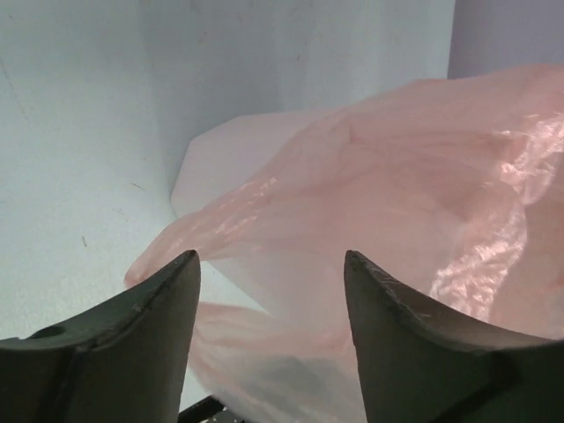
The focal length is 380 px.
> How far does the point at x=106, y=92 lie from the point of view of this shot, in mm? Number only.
312
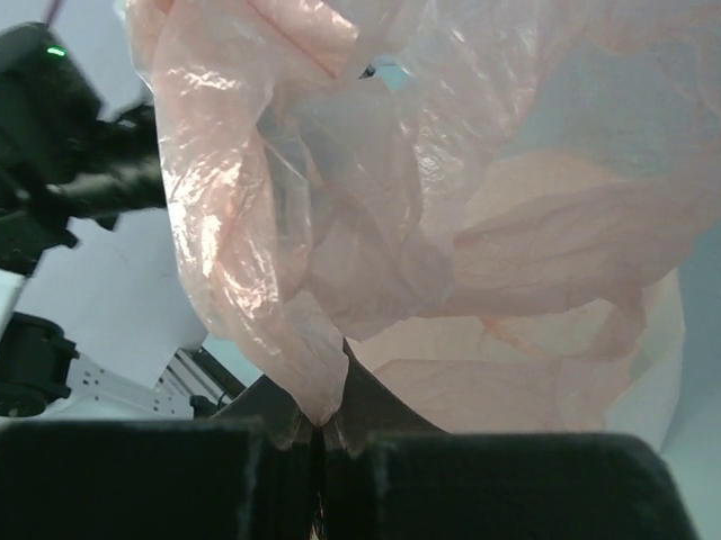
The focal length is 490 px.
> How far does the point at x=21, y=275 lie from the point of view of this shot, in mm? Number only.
349
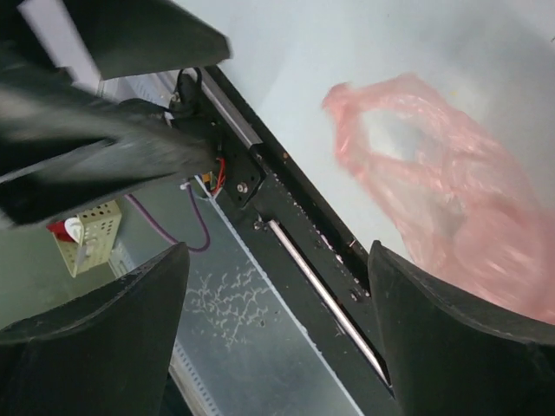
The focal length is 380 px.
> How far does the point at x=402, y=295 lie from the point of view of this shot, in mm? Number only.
106
